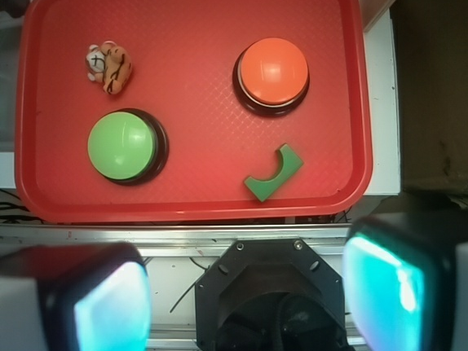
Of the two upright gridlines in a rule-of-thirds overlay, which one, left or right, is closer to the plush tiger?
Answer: left
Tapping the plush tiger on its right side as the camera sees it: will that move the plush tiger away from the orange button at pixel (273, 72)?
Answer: yes
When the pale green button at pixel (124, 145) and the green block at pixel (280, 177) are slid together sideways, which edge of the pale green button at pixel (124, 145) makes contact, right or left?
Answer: right
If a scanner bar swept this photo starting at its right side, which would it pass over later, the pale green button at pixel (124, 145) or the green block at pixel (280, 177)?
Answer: the pale green button
